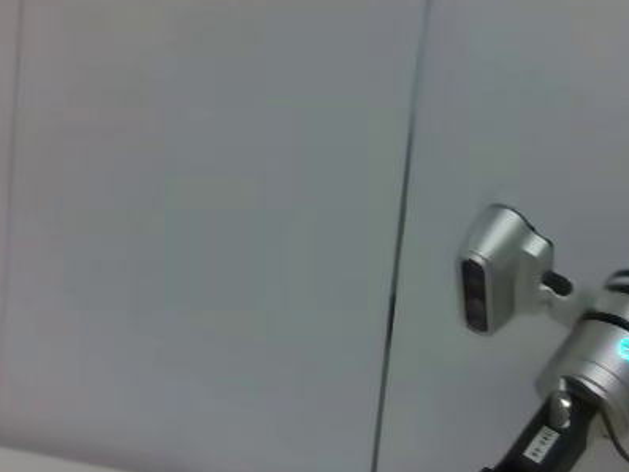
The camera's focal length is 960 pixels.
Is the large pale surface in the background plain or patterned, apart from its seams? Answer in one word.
Plain
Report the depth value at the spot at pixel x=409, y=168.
~81.3 cm
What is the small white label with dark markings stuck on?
The black gripper part
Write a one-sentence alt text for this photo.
A silver robot arm with a small camera-like device reaches in from the right in front of a pale grey panelled wall.
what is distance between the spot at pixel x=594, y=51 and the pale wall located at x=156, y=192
~38.2 cm
